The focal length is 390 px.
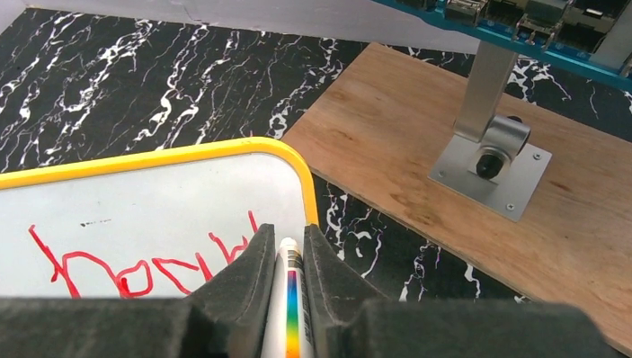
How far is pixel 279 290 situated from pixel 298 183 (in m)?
0.083

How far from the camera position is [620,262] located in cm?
37.6

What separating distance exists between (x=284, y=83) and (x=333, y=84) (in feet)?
0.236

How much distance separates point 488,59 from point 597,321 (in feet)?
0.811

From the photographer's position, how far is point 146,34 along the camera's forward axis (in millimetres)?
630

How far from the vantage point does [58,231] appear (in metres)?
0.178

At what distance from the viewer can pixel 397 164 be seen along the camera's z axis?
0.450 meters

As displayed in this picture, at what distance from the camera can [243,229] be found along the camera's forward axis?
188 mm

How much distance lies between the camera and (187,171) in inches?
6.87

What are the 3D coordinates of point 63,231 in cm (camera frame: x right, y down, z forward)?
(-12.1, 2.5, 17.9)

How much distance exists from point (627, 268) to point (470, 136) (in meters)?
0.185

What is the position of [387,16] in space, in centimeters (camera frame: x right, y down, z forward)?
(9.9, -22.5, 54.7)

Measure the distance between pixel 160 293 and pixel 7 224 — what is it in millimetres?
79

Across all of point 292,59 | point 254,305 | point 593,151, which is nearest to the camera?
point 254,305

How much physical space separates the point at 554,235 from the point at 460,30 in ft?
0.985

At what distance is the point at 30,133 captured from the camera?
0.531 m

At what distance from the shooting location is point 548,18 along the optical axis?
145mm

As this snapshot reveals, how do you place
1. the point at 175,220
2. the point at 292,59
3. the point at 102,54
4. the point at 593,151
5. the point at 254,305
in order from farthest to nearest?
the point at 102,54 → the point at 292,59 → the point at 593,151 → the point at 175,220 → the point at 254,305

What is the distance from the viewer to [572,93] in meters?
0.504

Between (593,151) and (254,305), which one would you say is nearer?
(254,305)

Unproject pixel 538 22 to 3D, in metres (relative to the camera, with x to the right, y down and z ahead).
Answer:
(0.084, -0.059, 0.151)

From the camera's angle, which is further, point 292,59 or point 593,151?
point 292,59

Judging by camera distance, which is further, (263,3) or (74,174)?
(263,3)
